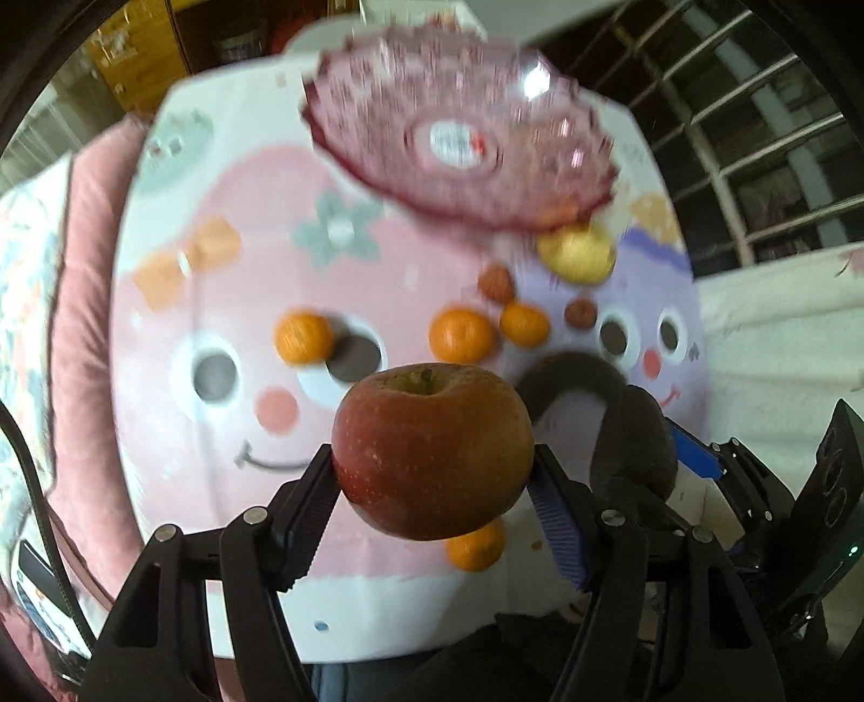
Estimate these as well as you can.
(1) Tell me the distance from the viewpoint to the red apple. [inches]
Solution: 3 in
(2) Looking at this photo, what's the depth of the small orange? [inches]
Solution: 9 in
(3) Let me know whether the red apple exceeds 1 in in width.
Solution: yep
